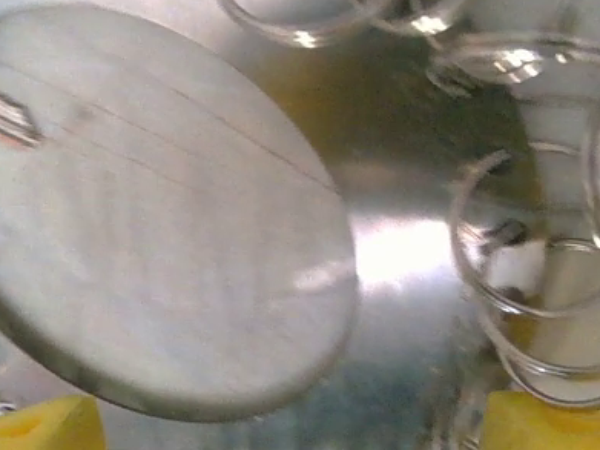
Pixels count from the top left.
**Question:** The spot at pixel (428, 146) or the spot at pixel (303, 340): which one is farther away from the camera?
A) the spot at pixel (303, 340)
B) the spot at pixel (428, 146)
**Answer:** A

**Question:** Based on this photo, what's the distance between the spot at pixel (171, 338) and the spot at pixel (210, 355)? (Unit: meters)
**Answer:** 0.009m.

**Question:** Report the depth value at the spot at pixel (257, 446).
A) 0.129m
B) 0.077m
**Answer:** A

**Question:** I'm wondering how far the spot at pixel (57, 280) is from the spot at pixel (350, 244).
A) 0.046m
B) 0.065m
**Answer:** B

